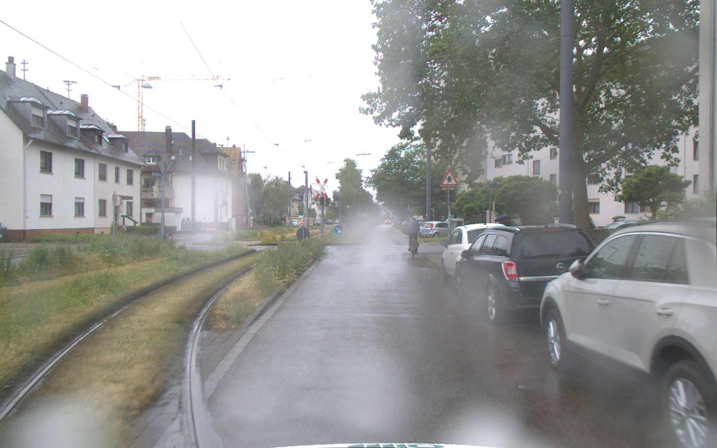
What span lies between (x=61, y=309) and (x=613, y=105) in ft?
93.2

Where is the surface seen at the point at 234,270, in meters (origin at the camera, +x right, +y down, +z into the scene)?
(-3.75, 1.37, 17.41)

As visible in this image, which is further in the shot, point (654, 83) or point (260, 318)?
point (654, 83)

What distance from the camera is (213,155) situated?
74.7 metres

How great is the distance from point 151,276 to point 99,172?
123 ft

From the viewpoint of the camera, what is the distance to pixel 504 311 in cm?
932

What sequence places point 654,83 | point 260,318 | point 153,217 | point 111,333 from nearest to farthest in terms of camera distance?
1. point 111,333
2. point 260,318
3. point 654,83
4. point 153,217

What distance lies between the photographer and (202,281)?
559 inches

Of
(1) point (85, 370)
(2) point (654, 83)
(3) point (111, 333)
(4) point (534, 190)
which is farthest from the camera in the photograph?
(4) point (534, 190)

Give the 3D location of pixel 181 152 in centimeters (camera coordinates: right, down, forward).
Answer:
(-2218, -783, 7322)

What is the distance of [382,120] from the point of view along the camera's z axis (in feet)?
98.2

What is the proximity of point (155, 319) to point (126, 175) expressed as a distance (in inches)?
1924

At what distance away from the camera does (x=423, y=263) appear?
22574mm

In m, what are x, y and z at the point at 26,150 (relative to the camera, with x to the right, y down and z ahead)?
(-21.18, -4.19, 37.77)

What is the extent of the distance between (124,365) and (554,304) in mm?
4718

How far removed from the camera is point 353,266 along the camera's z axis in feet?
129

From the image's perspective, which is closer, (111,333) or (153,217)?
(111,333)

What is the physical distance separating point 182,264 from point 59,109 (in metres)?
36.4

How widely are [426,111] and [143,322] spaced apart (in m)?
21.8

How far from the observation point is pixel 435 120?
2663cm

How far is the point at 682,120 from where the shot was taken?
84.0 feet

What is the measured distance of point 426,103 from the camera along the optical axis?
29.0 metres

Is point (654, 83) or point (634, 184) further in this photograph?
point (634, 184)
